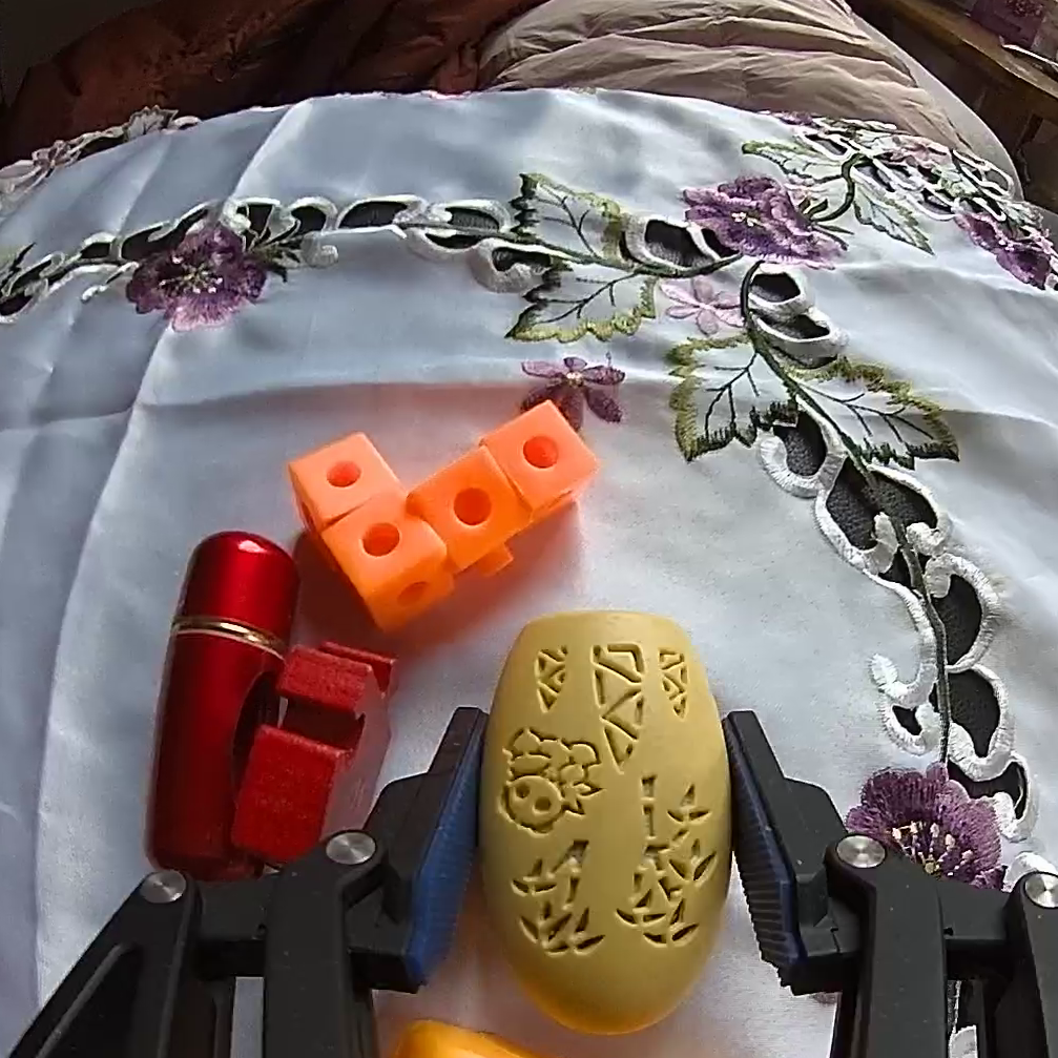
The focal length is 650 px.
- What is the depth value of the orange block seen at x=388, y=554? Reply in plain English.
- Its depth is about 5 inches.
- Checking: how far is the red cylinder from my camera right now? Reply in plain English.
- Roughly 4 inches.
